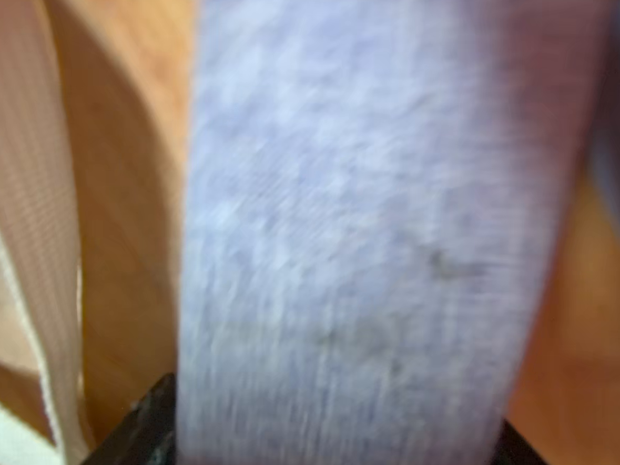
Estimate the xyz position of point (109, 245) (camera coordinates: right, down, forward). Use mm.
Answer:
(-50, 3, 90)

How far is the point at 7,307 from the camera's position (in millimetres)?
95

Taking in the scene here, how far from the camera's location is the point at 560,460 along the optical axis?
11.4 cm

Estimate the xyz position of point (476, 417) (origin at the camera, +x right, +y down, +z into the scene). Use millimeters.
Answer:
(29, 29, 64)

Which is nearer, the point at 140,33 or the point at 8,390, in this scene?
the point at 140,33

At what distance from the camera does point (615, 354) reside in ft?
0.34

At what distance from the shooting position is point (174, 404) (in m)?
0.10

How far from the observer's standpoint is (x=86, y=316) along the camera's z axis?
3.79 inches

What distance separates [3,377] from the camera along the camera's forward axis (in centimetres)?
10.2

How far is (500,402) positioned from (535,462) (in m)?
0.01

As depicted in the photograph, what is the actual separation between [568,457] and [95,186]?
0.15m

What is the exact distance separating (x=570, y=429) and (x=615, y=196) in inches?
2.77

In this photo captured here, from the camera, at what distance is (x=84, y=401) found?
0.343ft

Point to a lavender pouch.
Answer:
(364,158)

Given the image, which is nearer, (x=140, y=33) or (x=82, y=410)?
(x=140, y=33)

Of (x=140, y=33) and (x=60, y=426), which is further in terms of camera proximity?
(x=60, y=426)

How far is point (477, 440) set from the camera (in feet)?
0.22
